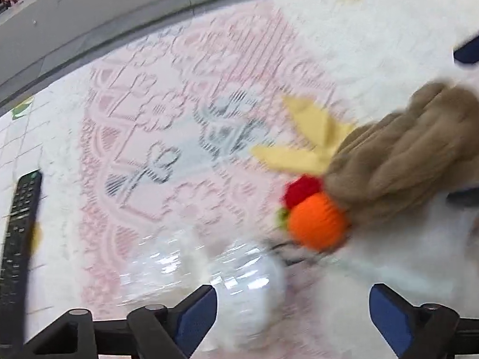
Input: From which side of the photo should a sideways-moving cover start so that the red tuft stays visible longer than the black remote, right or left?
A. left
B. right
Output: A.
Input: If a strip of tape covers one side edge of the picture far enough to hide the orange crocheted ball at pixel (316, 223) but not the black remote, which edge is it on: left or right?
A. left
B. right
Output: B.
